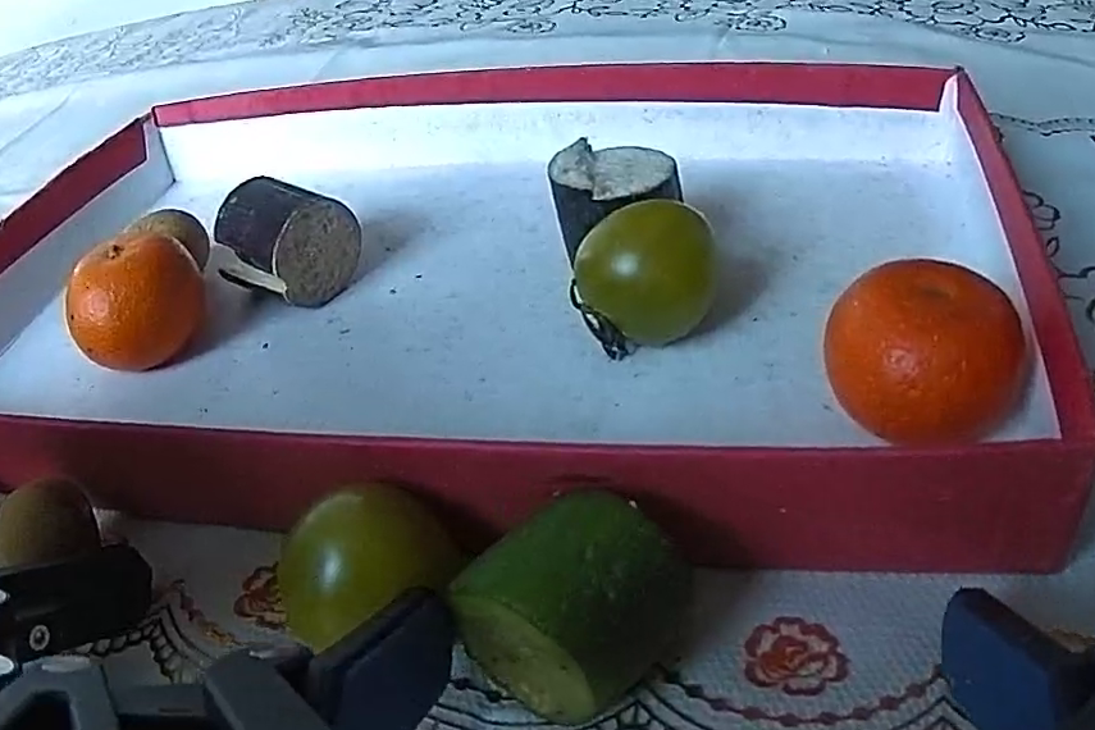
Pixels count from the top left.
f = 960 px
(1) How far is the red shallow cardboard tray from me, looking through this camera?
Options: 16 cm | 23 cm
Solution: 23 cm
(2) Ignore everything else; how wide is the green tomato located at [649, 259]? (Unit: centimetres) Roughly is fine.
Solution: 3 cm.
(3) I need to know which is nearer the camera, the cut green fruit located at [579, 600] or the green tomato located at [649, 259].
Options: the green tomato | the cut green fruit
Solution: the cut green fruit
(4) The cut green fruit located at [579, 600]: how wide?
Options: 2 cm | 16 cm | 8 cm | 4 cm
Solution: 4 cm
